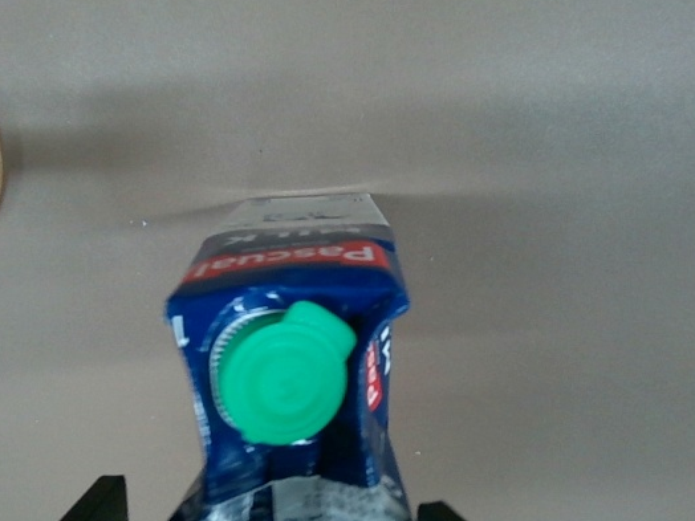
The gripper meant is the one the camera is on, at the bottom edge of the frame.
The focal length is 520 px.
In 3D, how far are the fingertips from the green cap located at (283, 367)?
roughly 2.7in

